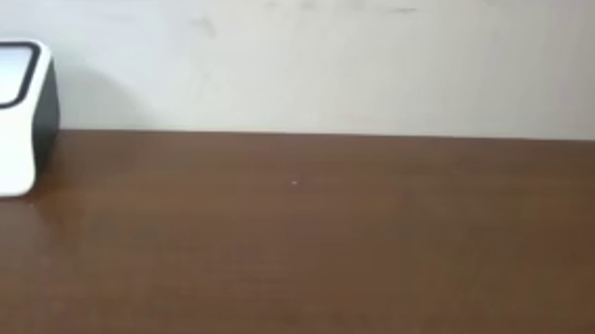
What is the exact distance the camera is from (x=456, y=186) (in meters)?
0.540

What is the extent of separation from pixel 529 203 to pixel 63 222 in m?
0.345

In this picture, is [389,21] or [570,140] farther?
[570,140]

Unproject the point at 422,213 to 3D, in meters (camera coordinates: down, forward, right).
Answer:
(0.035, 0.501, 0.092)

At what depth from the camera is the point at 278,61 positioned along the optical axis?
1.967ft

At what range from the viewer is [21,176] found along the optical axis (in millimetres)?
505

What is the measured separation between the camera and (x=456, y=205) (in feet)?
1.678

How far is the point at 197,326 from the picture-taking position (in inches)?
14.88

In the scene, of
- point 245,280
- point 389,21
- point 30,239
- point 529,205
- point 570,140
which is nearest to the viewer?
point 245,280

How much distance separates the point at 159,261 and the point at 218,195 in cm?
9.8

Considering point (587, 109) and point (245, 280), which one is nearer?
point (245, 280)

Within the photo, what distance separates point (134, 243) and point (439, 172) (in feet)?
0.838

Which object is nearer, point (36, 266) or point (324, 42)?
point (36, 266)

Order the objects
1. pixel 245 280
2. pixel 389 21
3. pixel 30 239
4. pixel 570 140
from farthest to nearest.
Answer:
pixel 570 140, pixel 389 21, pixel 30 239, pixel 245 280

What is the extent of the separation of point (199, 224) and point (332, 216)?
0.097 metres

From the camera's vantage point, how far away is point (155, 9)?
582 mm

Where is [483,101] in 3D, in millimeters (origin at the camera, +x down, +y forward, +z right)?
(-58, 612, 165)

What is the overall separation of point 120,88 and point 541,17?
1.210 ft

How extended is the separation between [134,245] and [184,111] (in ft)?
0.649

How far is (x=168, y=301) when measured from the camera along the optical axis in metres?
0.400

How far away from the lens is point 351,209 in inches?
19.90

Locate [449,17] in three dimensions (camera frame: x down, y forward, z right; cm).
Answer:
(-12.4, 57.8, 12.7)

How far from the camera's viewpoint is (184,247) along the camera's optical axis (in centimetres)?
45.3
